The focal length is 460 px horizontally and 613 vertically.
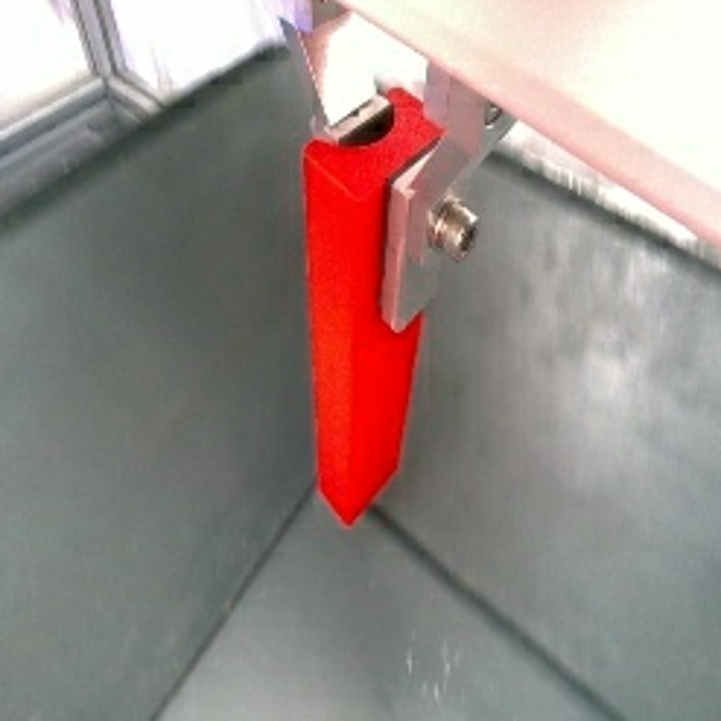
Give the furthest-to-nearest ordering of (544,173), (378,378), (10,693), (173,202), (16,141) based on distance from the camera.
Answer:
1. (16,141)
2. (544,173)
3. (173,202)
4. (10,693)
5. (378,378)

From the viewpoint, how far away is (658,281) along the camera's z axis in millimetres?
281

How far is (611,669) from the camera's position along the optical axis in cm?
28.1

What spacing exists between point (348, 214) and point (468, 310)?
0.678 feet

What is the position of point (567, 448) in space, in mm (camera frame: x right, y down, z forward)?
(132, 42, 293)

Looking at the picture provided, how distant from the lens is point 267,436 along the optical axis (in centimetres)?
32.2

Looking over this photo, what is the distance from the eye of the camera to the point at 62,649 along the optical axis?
0.776 feet

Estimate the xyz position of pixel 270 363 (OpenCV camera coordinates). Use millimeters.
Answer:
(-65, 2, 325)

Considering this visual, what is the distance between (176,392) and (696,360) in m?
0.313

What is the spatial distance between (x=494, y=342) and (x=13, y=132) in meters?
0.691

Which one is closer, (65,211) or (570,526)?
(65,211)

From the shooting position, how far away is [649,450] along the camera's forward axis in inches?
10.92

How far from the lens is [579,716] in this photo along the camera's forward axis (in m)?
0.287

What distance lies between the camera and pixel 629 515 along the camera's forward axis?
0.280 m

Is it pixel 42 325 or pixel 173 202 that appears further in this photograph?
pixel 173 202

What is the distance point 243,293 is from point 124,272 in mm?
76

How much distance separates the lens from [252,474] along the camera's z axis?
1.026ft

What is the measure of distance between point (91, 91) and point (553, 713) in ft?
2.661

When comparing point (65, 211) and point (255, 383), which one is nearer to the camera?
point (65, 211)

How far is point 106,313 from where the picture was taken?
258mm

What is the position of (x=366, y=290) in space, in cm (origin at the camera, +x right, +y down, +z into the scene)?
(0.2, -1.7, 14.7)

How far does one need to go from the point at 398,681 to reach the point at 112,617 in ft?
0.575

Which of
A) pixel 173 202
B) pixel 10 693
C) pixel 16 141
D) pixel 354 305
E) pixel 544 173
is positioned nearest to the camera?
pixel 354 305
